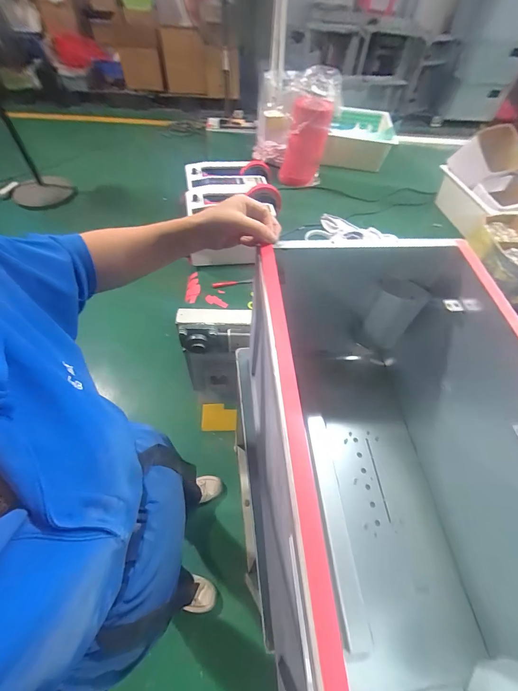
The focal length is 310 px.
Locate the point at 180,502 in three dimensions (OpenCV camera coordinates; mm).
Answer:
(-113, 224, 438)

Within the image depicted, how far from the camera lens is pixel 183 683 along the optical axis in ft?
3.002

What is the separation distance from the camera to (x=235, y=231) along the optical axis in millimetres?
389

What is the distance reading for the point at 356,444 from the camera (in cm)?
57.6

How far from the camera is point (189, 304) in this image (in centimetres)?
75.6

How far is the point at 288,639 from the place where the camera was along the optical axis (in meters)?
0.398

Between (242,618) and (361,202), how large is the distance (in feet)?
4.683

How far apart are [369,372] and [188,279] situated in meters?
0.502

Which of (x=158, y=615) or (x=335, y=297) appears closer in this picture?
(x=158, y=615)

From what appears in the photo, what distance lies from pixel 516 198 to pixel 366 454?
939mm

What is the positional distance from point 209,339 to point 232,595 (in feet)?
2.843

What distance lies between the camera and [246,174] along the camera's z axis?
2.654 feet

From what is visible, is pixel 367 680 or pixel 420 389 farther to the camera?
pixel 420 389

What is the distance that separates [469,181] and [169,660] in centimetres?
174.4

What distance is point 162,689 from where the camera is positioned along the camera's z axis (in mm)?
916

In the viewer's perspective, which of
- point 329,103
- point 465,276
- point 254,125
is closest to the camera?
point 465,276

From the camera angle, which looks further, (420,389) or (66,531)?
(420,389)

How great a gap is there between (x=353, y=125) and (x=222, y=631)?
2.089m

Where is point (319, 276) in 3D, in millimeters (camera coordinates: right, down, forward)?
(94, -107, 477)

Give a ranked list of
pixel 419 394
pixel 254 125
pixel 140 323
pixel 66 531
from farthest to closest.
pixel 254 125, pixel 140 323, pixel 419 394, pixel 66 531

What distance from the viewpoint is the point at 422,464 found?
1.862 feet

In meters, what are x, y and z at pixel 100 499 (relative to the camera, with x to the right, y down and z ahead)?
(-0.125, 0.120, 0.240)

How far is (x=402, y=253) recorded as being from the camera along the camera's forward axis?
1.445 ft
